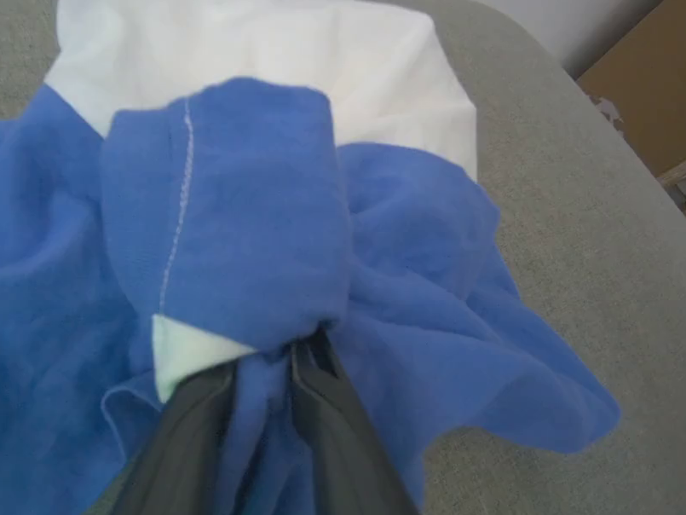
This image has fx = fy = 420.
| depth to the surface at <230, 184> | 3.5 in |
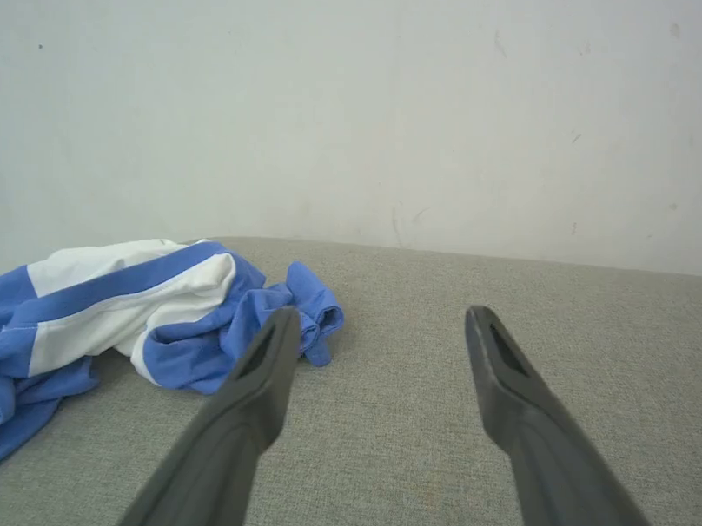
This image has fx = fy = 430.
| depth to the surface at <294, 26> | 22.3 in |
